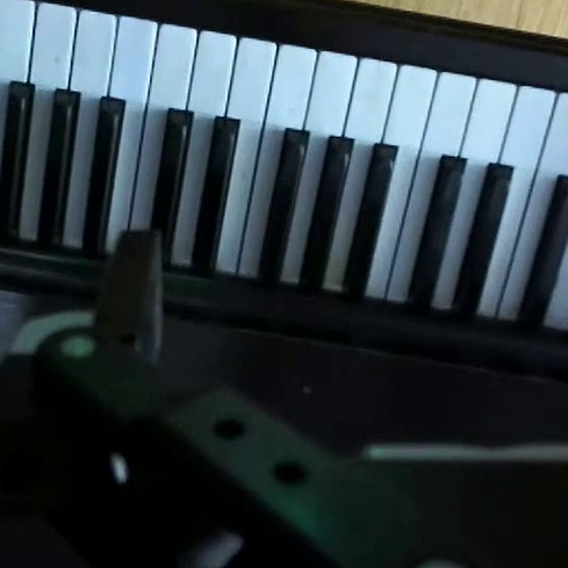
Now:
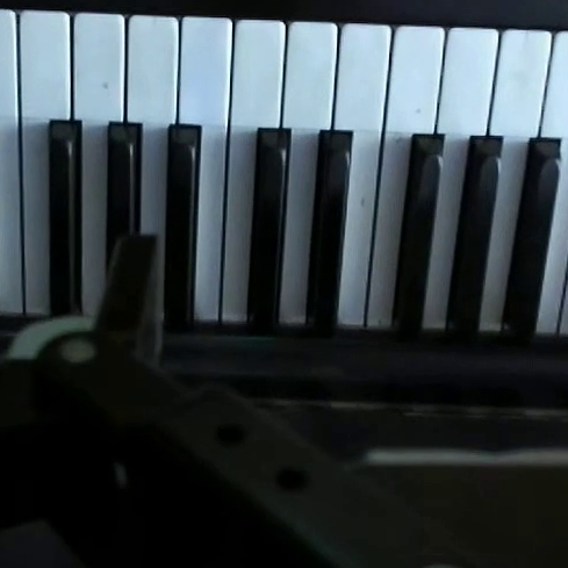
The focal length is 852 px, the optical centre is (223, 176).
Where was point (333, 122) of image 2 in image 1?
[226, 111]
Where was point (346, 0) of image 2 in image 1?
[248, 20]
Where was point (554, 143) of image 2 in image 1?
[392, 149]
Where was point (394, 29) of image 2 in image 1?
[278, 46]
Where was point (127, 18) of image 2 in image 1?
[78, 11]
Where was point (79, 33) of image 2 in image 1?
[41, 17]
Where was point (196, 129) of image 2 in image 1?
[121, 103]
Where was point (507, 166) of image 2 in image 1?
[355, 163]
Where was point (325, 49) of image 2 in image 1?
[225, 55]
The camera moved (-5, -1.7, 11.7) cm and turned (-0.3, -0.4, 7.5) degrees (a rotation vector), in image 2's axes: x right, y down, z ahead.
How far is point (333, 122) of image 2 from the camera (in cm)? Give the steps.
In image 1: (226, 111)
Lens distortion: small
Without the rotation = (226, 111) rotated by (0.3, 0.4, -7.5) degrees = (223, 106)
Parallax in x = 223 - 333 = -110 px
Pixels from centre = 223 - 223 = 0 px
Depth = (focal length * move right - pixels from centre * move ahead) / parallax = (852 * (-5) - 0 * 11.7) / (-110) = (-4260 - 0) / (-110) = -4260 / (-110) = 38.7 cm
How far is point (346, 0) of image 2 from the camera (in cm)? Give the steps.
In image 1: (248, 20)
Lens distortion: small
Without the rotation = (248, 20) rotated by (0.3, 0.4, -7.5) degrees = (233, 13)
Parallax in x = 233 - 346 = -113 px
Pixels from centre = 233 - 223 = 10 px
Depth = (focal length * move right - pixels from centre * move ahead) / parallax = (852 * (-5) - 10 * 11.7) / (-113) = (-4260 - 117) / (-113) = -4377 / (-113) = 38.7 cm
